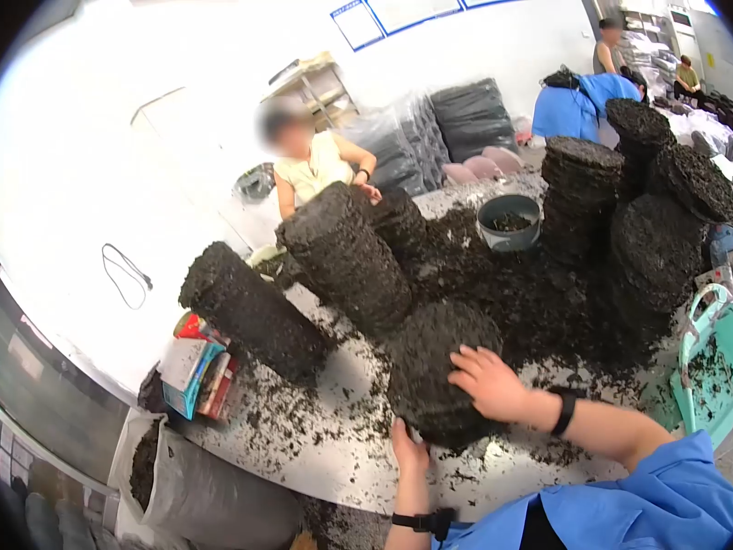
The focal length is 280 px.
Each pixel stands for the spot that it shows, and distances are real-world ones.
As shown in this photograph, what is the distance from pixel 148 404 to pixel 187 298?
3.177 ft

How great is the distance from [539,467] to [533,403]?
0.661 feet

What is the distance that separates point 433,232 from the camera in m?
0.97

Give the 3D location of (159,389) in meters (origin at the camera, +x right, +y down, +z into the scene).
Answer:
(-1.024, 0.544, 1.029)

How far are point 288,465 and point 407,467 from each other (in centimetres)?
40.0

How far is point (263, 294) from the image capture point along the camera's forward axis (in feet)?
2.42

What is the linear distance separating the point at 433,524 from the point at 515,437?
0.764ft

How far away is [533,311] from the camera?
576 millimetres

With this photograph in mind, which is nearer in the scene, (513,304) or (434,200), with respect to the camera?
(513,304)

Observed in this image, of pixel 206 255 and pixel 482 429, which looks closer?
pixel 482 429

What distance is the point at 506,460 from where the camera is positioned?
15.96 inches

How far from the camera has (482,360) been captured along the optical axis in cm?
41.9

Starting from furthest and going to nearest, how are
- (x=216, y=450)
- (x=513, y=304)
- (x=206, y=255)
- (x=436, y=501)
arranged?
1. (x=216, y=450)
2. (x=206, y=255)
3. (x=513, y=304)
4. (x=436, y=501)

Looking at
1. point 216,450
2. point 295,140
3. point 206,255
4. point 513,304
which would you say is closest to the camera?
point 513,304

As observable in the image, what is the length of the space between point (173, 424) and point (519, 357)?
1.41 m

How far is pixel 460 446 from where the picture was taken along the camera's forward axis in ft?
1.55

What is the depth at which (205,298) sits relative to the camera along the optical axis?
630 mm

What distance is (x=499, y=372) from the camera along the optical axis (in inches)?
15.27

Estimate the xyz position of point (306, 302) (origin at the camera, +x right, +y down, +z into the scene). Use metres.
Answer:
(-0.237, 0.109, 1.105)

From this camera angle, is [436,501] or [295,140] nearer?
[436,501]

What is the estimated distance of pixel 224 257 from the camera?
0.65 m

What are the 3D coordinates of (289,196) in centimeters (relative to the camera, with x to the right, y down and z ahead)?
(-39.6, -40.3, 138.1)

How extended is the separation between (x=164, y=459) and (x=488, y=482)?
1.06 meters
